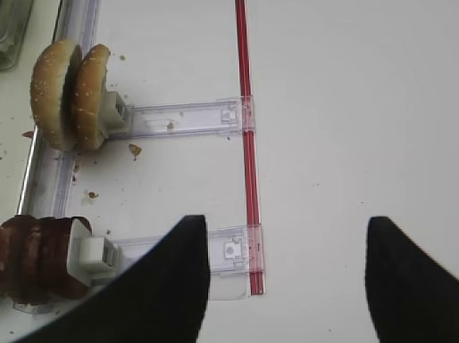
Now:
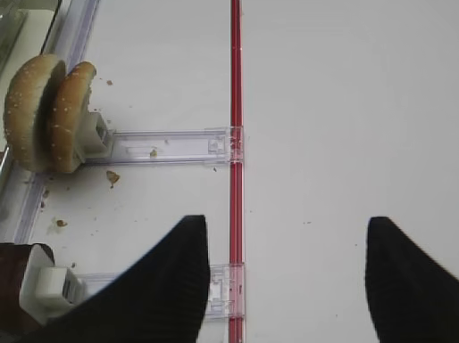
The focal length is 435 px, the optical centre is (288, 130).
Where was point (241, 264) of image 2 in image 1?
[258, 224]
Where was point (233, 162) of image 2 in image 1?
[245, 131]
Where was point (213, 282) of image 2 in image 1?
[234, 242]
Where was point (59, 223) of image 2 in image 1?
[91, 194]
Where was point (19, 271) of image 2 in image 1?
[63, 243]
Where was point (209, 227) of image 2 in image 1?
[227, 193]
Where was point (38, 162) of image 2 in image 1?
[67, 142]
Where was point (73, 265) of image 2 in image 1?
[108, 231]
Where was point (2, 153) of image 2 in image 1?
[31, 133]
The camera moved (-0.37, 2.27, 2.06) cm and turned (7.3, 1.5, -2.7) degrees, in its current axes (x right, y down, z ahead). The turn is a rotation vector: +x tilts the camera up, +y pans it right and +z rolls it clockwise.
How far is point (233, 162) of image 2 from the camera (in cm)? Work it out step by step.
Match in image 1: (245, 131)
Lens distortion: small
Corrected for the turn = (245, 131) rotated by (-7.3, -1.5, 2.7) degrees = (232, 184)
Shift in y = 184 - 162 = 22 px
Pixels from centre = 184 - 130 = 54 px
Depth = (focal length * move down - pixels from centre * move ahead) / shift = (435 * 2.27 - 54 * 2.06) / 22 = (987.45 - 111.24) / 22 = 876.21 / 22 = 39.8 cm
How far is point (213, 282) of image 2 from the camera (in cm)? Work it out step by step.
Match in image 1: (234, 242)
Lens distortion: small
Corrected for the turn = (234, 242) rotated by (-7.3, -1.5, 2.7) degrees = (213, 301)
Shift in y = 301 - 282 = 19 px
Pixels from centre = 301 - 130 = 171 px
Depth = (focal length * move down - pixels from centre * move ahead) / shift = (435 * 2.27 - 171 * 2.06) / 19 = (987.45 - 352.26) / 19 = 635.19 / 19 = 33.4 cm
